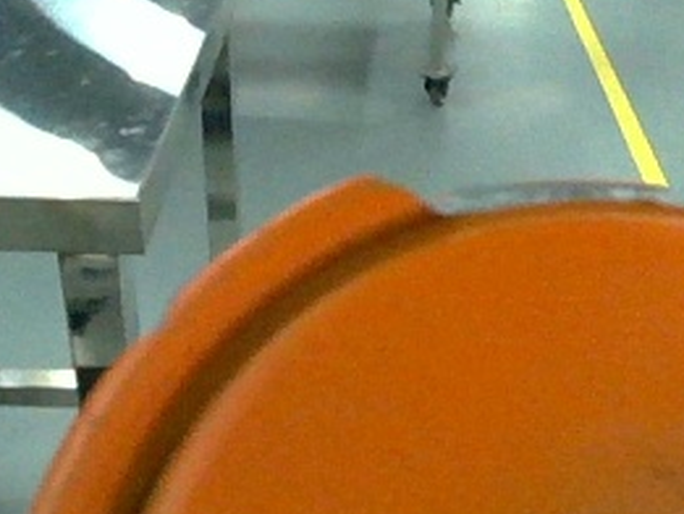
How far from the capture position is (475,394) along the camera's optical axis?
82mm

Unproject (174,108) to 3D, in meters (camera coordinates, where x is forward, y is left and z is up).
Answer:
(0.750, 0.119, 0.105)

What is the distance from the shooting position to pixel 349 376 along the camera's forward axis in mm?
82

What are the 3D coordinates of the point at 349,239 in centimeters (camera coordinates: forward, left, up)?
(9.0, -0.1, 0.1)

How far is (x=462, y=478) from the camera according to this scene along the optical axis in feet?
0.263

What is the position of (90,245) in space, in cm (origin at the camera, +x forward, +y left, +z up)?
(64.2, 15.4, 0.7)

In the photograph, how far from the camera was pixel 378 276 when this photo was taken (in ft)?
0.282

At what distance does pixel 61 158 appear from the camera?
2.209 feet

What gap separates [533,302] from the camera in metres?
0.085

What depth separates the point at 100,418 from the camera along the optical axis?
3.26 inches

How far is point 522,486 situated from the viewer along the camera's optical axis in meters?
0.080

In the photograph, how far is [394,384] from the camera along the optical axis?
0.082 m
